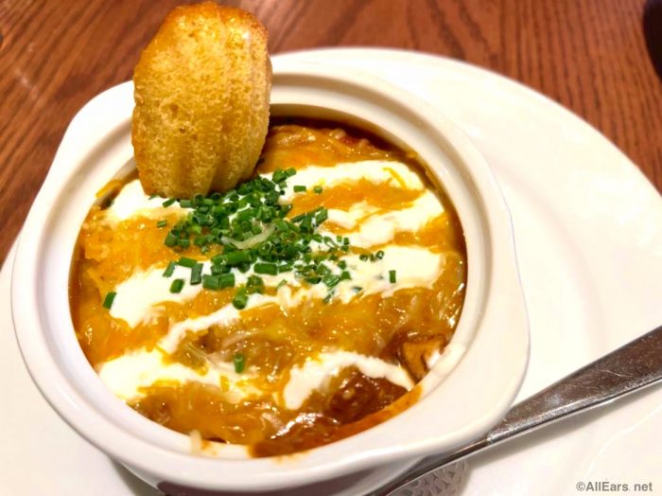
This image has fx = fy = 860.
Tell me the distance from the viewpoint to the bowl rim at column 325, row 454. Answer in m. 0.199
0.49 m — is point column 104, row 105 closer than that to the camera? Yep.
depth from camera for point column 398, row 215
Answer in m. 0.252
If I'm looking through this camera, how far away is point column 73, row 206 (m)? 0.251
Please tell me the depth of point column 227, row 54 as seen from the camera. Answer in m. 0.236
Find the distance between the bowl rim at column 325, row 454 and point column 398, row 215. Answer in m. 0.081
Q: distance between point column 73, row 206 and point column 104, row 105 (m)? 0.034
